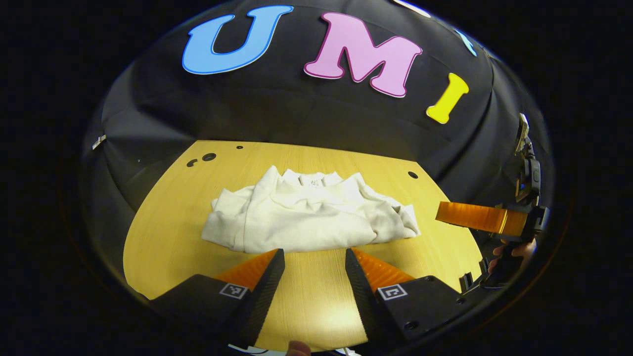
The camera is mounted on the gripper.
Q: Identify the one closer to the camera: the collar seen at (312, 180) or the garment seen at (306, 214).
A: the garment
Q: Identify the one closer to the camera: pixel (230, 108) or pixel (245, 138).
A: pixel (230, 108)
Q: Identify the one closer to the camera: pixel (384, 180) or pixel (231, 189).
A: pixel (231, 189)
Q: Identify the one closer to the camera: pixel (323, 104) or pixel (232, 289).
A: pixel (232, 289)
